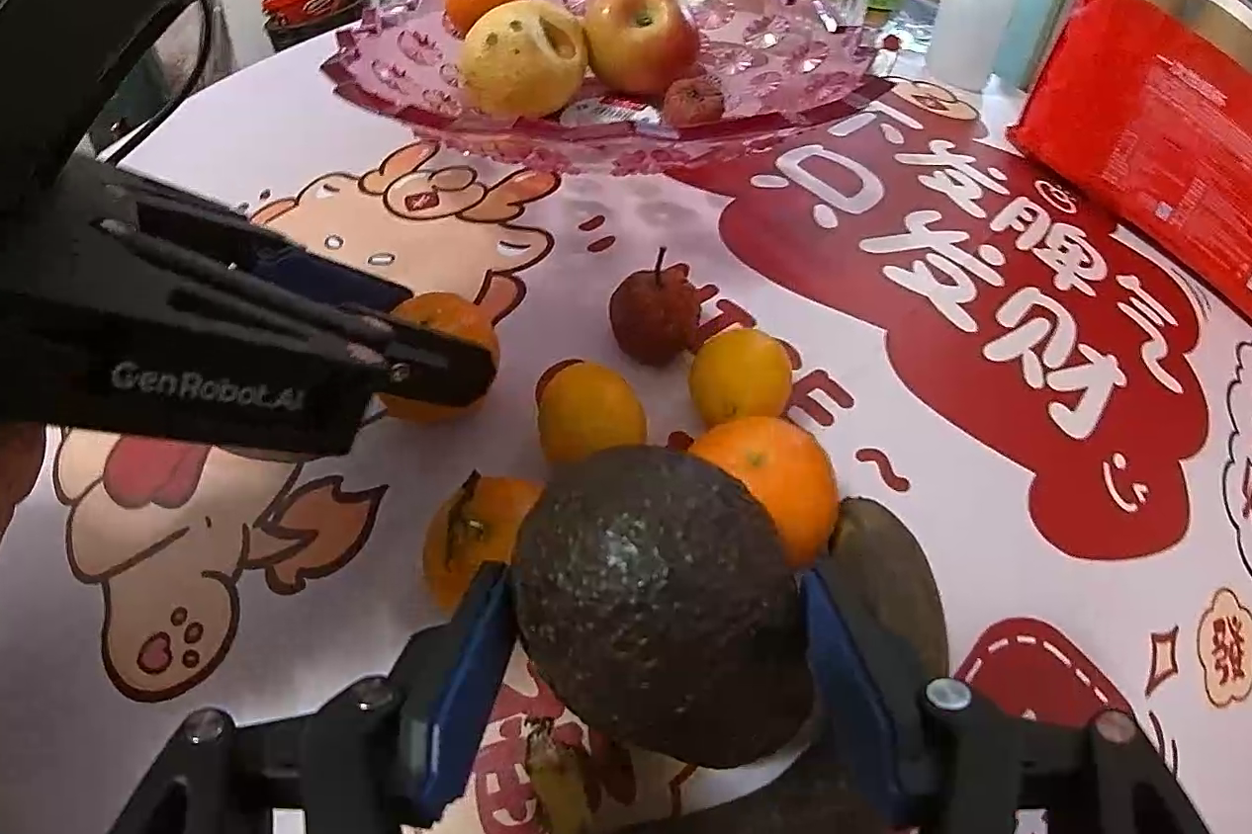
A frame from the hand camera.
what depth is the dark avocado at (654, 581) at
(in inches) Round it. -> about 4 in
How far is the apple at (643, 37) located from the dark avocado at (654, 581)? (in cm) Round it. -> about 29 cm
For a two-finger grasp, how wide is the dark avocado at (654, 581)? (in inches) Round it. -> about 2 in
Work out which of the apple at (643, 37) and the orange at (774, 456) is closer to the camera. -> the orange
